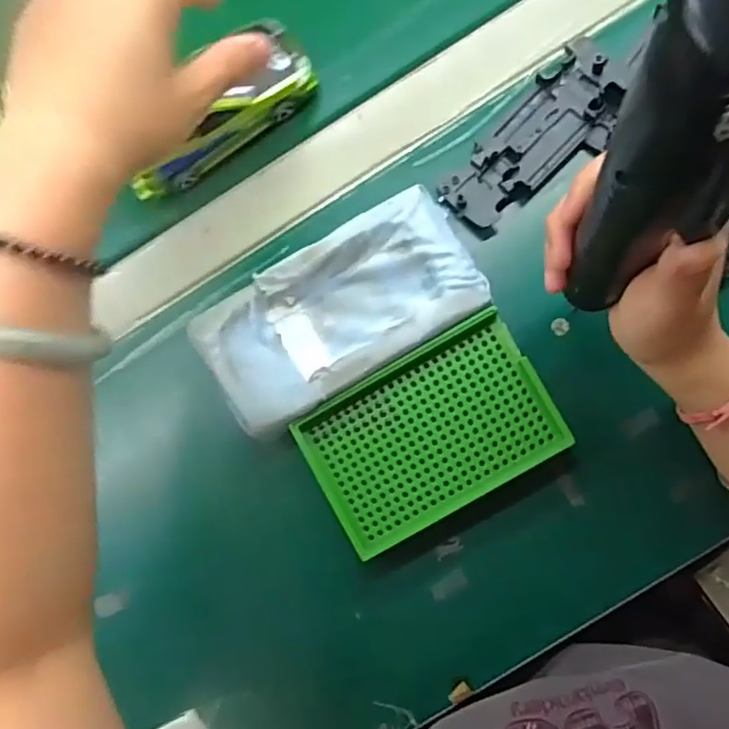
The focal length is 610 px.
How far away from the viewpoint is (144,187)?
403 millimetres

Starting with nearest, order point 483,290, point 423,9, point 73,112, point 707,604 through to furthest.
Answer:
point 73,112, point 483,290, point 423,9, point 707,604

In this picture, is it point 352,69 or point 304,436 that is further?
point 352,69

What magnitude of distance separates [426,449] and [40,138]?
23.3 cm

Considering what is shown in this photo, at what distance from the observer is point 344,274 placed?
371 mm

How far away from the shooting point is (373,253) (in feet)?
1.208

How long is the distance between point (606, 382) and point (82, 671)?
12.36 inches

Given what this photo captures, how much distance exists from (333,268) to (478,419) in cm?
12.3

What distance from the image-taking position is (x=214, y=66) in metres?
0.295

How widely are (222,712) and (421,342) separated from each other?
0.257m

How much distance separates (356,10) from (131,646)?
16.77 inches

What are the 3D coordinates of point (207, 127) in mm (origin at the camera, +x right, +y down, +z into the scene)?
(-92, -138, 387)

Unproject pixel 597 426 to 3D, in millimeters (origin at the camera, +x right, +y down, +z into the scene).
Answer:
(141, 39, 356)

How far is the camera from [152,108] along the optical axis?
274mm

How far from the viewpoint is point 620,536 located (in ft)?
1.118

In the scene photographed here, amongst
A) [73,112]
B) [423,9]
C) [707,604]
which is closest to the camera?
[73,112]

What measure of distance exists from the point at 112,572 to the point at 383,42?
0.375 metres

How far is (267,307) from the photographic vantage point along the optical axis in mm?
366

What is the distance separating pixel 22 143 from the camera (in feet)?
0.822

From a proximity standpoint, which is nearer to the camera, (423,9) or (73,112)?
(73,112)

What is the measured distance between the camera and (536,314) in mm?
372

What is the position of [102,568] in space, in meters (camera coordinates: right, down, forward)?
(-0.161, 0.128, 0.376)

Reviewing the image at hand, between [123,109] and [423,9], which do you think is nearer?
[123,109]
